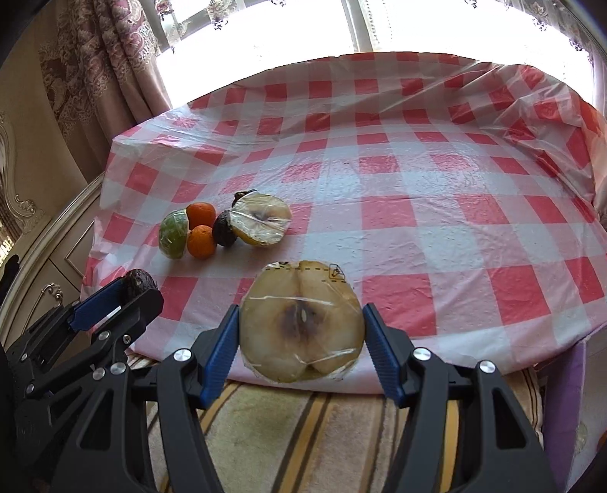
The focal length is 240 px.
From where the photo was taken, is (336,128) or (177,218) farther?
(336,128)

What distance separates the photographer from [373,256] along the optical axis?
201 mm

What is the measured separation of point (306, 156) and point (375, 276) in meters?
0.27

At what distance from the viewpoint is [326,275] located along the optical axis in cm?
11.6

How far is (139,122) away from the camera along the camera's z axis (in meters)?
0.52

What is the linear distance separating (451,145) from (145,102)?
0.79 m

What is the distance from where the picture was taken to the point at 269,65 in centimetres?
52.5

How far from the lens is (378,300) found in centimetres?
17.1

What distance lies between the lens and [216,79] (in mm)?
552

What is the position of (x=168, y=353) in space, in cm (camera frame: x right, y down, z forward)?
(-12.5, 9.9, 17.7)

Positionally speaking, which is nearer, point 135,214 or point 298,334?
point 298,334

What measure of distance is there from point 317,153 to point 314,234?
0.678ft

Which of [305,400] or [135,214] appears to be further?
[135,214]

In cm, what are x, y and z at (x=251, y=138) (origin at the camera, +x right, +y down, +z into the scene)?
(-11.9, -24.9, 49.7)

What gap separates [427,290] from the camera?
164 millimetres

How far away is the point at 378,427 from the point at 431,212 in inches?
8.06

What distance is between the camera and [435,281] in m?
0.17
